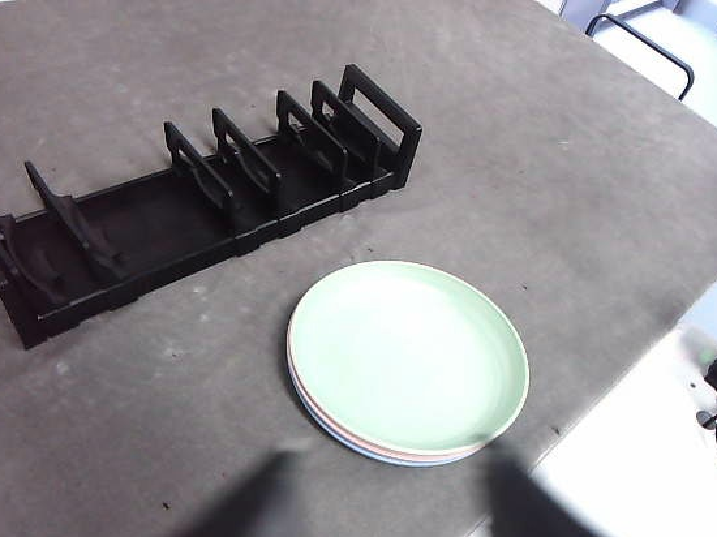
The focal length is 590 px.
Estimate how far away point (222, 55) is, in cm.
73.3
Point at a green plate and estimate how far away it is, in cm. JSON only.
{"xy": [408, 357], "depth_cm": 52.3}
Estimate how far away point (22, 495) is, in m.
0.40
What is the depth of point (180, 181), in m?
0.58
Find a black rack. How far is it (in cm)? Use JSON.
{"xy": [63, 263], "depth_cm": 49.7}
